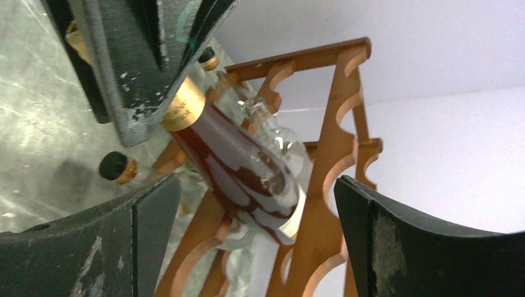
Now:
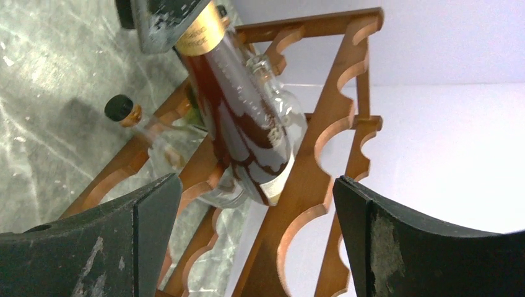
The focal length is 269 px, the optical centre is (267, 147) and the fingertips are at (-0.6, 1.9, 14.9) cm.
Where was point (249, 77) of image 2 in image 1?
[241, 132]
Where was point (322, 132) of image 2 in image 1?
[328, 172]
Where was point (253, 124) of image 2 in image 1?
[252, 175]
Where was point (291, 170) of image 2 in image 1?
[303, 213]
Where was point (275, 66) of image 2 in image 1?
[271, 105]
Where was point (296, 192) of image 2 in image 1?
[311, 242]
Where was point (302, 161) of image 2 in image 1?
[313, 205]
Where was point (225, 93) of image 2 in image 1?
[217, 153]
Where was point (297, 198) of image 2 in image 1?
[313, 248]
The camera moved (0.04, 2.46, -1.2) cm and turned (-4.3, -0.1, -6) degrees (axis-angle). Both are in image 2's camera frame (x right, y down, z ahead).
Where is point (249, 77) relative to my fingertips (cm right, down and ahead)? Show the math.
Same point in image 1: (241, 132)
Lens distortion: small
Without the rotation = (241, 132) rotated by (4.3, 0.1, 6) degrees = (244, 109)
Disparity in y = 109 - 77 = 32 px
Pixels from centre = 109 - 147 = -38 px
Depth = (focal length * move down - pixels from centre * move ahead) / disparity = (269 * 2.46 - (-38) * (-1.2)) / 32 = (661.74 - 45.6) / 32 = 616.14 / 32 = 19.3 cm
Right of the camera = (x - centre x) * depth / focal length = (249 - 267) * 19.3 / 269 = -1.3 cm
Down from the camera = (y - centre y) * depth / focal length = (77 - 147) * 19.3 / 269 = -5.0 cm
From the fingertips = (right, down, depth) - fingertips = (-1.3, -5.0, 19.3) - (-0.6, 1.9, 14.9) = (-0.7, -6.9, 4.4) cm
Between the fingers? no
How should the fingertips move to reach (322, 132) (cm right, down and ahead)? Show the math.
Same point in image 1: (328, 172)
Lens distortion: small
Without the rotation = (328, 172) rotated by (4.3, 0.1, 6) degrees = (326, 158)
Disparity in y = 158 - 132 = 26 px
Pixels from centre = 158 - 147 = 11 px
Depth = (focal length * move down - pixels from centre * move ahead) / disparity = (269 * 2.46 - 11 * (-1.2)) / 26 = (661.74 - (-13.2)) / 26 = 674.94 / 26 = 26.0 cm
Right of the camera = (x - centre x) * depth / focal length = (322 - 267) * 26.0 / 269 = 5.3 cm
Down from the camera = (y - centre y) * depth / focal length = (132 - 147) * 26.0 / 269 = -1.4 cm
From the fingertips = (right, down, depth) - fingertips = (5.3, -1.4, 26.0) - (-0.6, 1.9, 14.9) = (5.9, -3.3, 11.1) cm
Between the fingers? no
